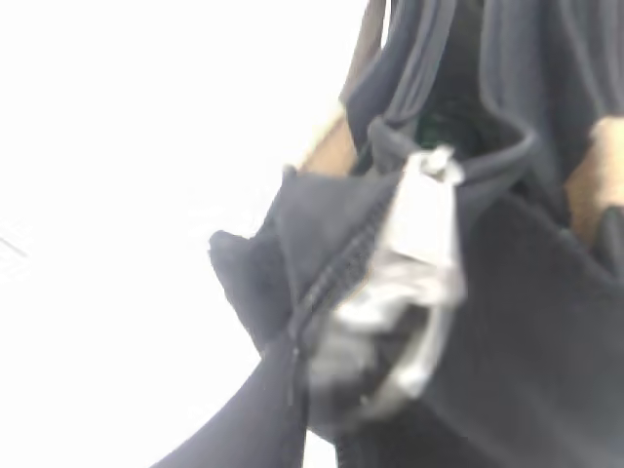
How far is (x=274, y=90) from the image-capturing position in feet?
1.141

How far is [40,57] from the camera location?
0.388m

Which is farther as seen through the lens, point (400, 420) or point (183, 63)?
point (183, 63)

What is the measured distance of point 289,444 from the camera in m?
0.067

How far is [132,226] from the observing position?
312 millimetres

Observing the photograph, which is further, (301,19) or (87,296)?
(301,19)

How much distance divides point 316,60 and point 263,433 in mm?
320

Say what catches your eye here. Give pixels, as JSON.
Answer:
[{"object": "zipper", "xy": [414, 283]}]

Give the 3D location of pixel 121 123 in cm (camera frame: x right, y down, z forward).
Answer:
(-14.2, -7.1, 35.5)

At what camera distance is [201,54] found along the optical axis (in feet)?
1.235

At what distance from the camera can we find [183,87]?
1.190ft

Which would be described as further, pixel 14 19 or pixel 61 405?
pixel 14 19

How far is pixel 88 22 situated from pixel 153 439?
1.089 ft

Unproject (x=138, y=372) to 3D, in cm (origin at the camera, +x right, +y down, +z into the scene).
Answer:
(-9.6, 8.4, 26.5)

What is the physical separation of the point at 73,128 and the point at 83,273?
122mm

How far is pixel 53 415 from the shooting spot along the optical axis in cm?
25.9

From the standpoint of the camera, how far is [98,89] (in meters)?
0.372

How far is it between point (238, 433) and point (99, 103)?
1.158 feet
